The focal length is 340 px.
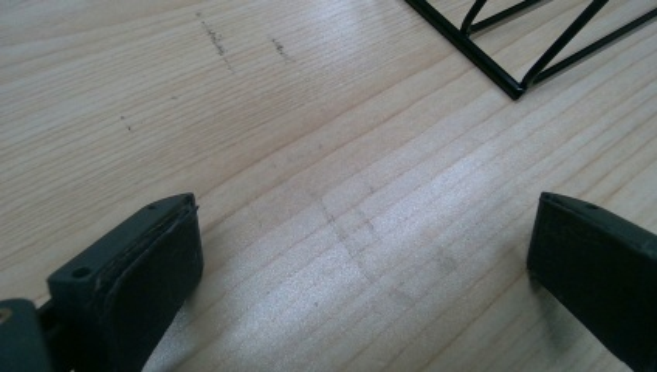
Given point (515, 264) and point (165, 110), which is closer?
point (515, 264)

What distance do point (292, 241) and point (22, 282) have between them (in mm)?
80

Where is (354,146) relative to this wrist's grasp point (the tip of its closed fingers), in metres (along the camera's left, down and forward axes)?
(0.001, -0.021, 0.004)

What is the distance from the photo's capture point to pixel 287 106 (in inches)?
4.92

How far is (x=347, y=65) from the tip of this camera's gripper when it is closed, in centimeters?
5.9

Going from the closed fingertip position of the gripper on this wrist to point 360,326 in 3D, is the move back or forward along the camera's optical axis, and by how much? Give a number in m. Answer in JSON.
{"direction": "back", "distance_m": 0.022}

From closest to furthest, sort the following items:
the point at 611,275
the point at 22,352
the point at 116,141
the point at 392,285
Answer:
the point at 22,352 < the point at 611,275 < the point at 392,285 < the point at 116,141

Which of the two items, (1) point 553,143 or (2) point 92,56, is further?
(2) point 92,56

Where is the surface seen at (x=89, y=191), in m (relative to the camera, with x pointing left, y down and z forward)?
(0.080, 0.002, 0.111)

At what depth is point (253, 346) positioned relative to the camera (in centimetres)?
9.0

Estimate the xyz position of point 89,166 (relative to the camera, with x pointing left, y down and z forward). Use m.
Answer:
(0.083, -0.007, 0.115)

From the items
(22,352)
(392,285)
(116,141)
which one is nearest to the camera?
(22,352)

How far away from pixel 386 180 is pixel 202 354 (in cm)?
7.4

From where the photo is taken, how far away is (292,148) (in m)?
0.117

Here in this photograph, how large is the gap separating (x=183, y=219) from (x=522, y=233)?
0.096 metres

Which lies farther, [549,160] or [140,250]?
[549,160]

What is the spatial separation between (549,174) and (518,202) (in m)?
0.016

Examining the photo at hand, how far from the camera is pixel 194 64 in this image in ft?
0.442

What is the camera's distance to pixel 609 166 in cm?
11.2

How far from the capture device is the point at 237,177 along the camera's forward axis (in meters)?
0.113

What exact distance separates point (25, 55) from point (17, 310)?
13.8 centimetres

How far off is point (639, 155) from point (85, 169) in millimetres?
189

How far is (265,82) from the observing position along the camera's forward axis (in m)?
0.130

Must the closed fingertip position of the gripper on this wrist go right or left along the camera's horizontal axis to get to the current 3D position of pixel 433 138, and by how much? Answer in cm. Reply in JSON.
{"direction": "right", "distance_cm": 2.7}

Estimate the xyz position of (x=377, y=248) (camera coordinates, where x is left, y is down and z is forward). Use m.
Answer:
(-0.015, 0.019, 0.101)

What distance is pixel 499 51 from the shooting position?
5.33 inches

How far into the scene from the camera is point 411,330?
3.59 inches
